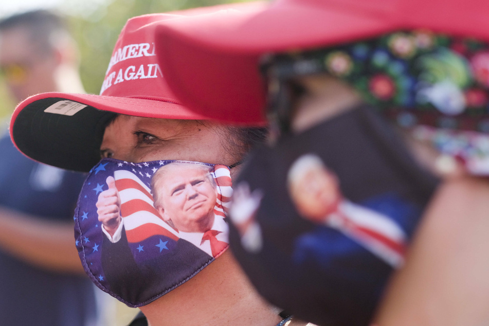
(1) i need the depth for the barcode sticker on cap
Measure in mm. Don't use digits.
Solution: six hundred millimetres
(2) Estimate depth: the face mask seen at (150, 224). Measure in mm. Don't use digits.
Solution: five hundred twenty-five millimetres
